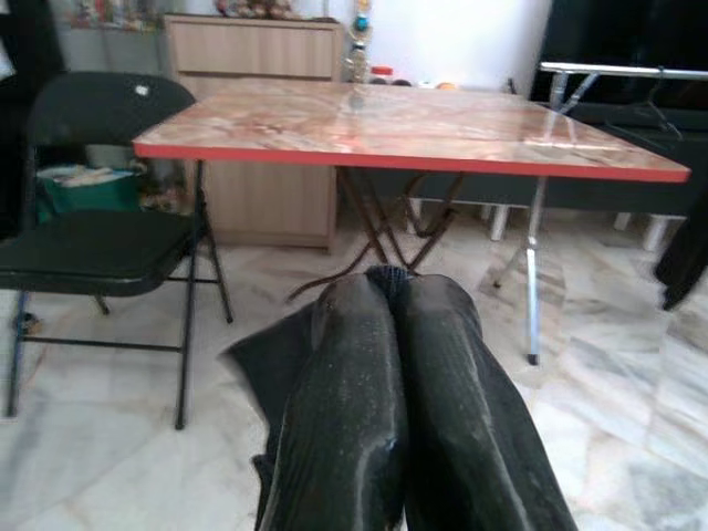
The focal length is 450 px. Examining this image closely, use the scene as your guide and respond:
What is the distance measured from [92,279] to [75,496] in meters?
0.47

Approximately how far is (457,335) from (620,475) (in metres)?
1.25

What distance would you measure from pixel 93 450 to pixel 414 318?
1.22m

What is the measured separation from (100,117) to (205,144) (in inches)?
20.73

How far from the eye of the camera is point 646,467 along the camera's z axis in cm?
107.5

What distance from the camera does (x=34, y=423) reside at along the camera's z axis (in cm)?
110.3

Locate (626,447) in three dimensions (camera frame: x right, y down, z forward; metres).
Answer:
(0.667, 0.453, 1.119)

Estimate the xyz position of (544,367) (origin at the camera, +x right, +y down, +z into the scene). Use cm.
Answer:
(56.1, 30.8, 135.9)

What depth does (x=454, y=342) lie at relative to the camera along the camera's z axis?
0.07 metres

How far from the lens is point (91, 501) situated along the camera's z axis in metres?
0.94

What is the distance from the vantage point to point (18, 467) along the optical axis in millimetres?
1002

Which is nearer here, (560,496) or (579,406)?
(560,496)

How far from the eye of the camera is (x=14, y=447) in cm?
104.3

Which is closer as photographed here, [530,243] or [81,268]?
[81,268]

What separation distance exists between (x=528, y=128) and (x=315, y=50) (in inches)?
34.68

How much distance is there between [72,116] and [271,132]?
1.967ft

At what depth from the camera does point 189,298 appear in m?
1.10

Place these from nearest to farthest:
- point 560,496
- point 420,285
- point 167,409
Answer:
1. point 560,496
2. point 420,285
3. point 167,409

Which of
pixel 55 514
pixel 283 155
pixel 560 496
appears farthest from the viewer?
pixel 55 514

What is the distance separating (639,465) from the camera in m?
1.08

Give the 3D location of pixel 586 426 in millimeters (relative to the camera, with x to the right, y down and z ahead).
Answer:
(594, 419, 1171)

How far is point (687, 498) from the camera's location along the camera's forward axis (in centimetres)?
101.5

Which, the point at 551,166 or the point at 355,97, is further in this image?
the point at 355,97
